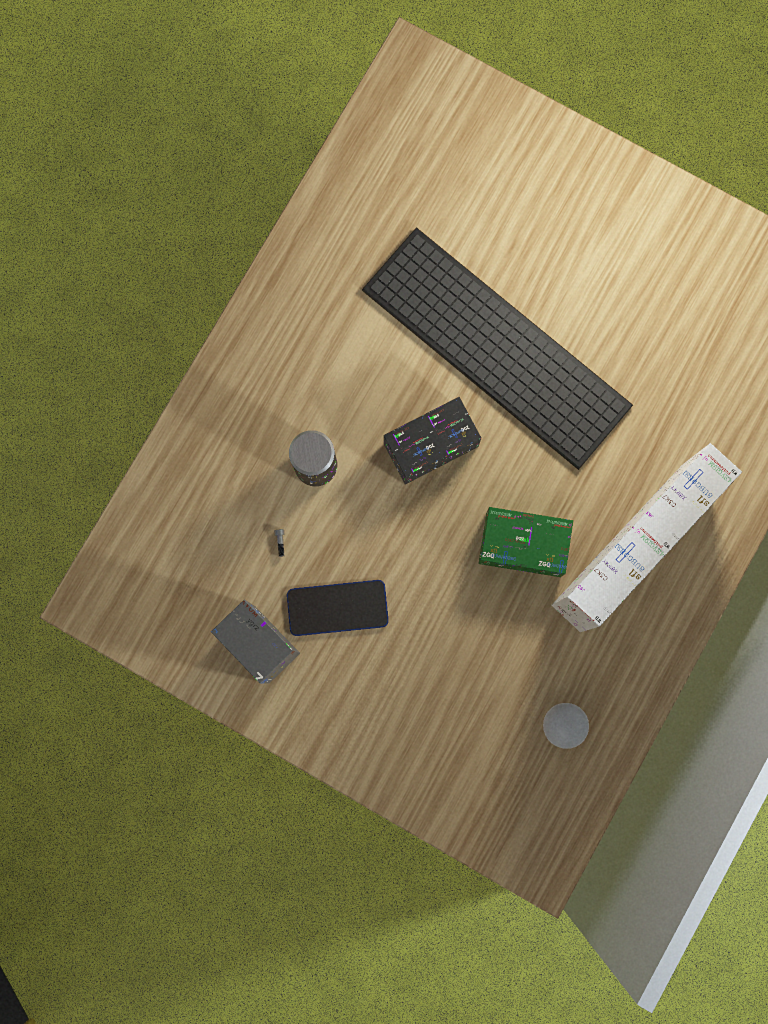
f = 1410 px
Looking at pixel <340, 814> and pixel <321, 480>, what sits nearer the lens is pixel <321, 480>.
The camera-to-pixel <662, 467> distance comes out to 2.2 metres.
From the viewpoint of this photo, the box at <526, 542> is 2.1 metres away.
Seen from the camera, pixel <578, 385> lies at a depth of 2.2 metres.
